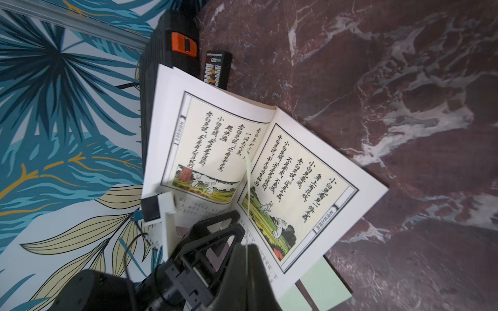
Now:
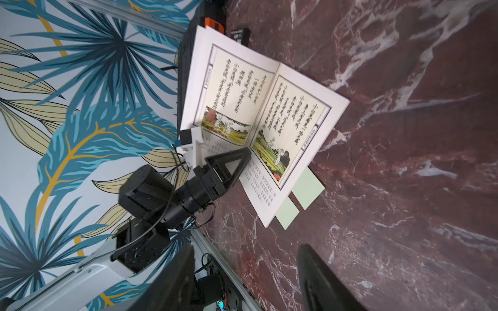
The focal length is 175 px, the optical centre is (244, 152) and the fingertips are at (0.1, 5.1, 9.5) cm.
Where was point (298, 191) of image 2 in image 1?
[310, 284]
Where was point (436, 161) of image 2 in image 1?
out of view
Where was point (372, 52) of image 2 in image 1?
[424, 128]
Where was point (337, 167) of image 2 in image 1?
[370, 272]
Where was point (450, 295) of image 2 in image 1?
out of view
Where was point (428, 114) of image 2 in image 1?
out of view
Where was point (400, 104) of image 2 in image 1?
[479, 218]
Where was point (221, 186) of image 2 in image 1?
[207, 294]
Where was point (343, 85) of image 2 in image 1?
[375, 162]
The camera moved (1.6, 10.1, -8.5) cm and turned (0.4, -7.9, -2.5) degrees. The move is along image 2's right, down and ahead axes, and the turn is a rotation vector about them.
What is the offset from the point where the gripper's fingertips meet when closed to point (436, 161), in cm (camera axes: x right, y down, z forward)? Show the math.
Same point in image 1: out of view, so can't triangulate
Depth by eye ≈ 16.4 cm
Right of the camera = (x - centre x) * depth / focal length = (436 - 244) * 16.4 / 175 = 18.0 cm
Down from the camera = (y - centre y) * depth / focal length = (161 - 152) * 16.4 / 175 = 0.8 cm
From the fingertips = (right, down, depth) - fingertips = (18.0, 0.8, 16.4) - (0.1, 5.1, 9.5) = (17.9, -4.3, 6.9) cm
Between the fingers? no
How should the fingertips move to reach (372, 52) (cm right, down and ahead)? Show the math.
Same point in image 1: (424, 128)
Lens distortion: small
With the camera's turn undone = (424, 128) rotated by (-0.4, 7.9, 2.5) degrees = (483, 135)
Disparity in x = 483 - 372 = 111 px
Pixels from centre = 483 - 244 = 239 px
Depth = (focal length * move right - pixels from centre * move ahead) / disparity = (175 * 1.6 - 239 * (-8.5)) / 111 = (280 - (-2031.5)) / 111 = 2311.5 / 111 = 20.8 cm
Right of the camera ≈ 15.2 cm
Down from the camera ≈ -11.2 cm
From the fingertips = (right, down, depth) - fingertips = (15.2, -11.2, 20.8) - (0.1, 5.1, 9.5) = (15.1, -16.3, 11.3) cm
Between the fingers? no
